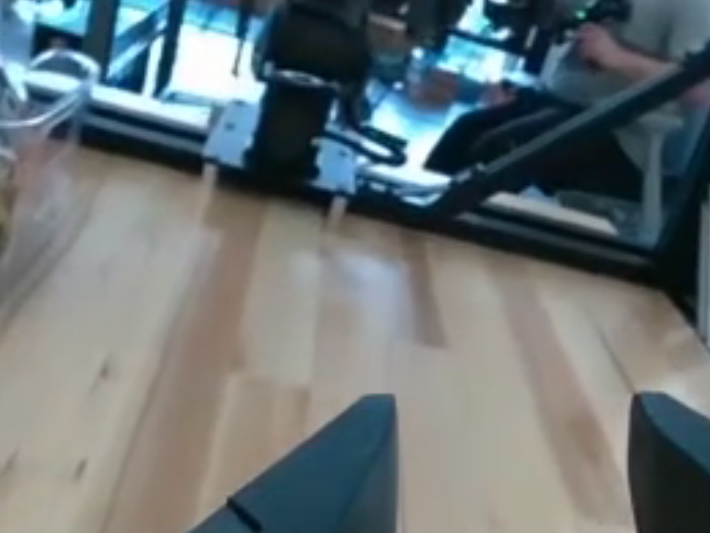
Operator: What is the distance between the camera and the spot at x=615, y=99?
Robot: 73.4 centimetres.
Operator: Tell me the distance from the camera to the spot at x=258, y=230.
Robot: 67.5 centimetres.
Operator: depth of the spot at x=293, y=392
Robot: 47.6 centimetres.
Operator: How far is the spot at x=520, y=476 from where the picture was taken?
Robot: 45.6 centimetres.
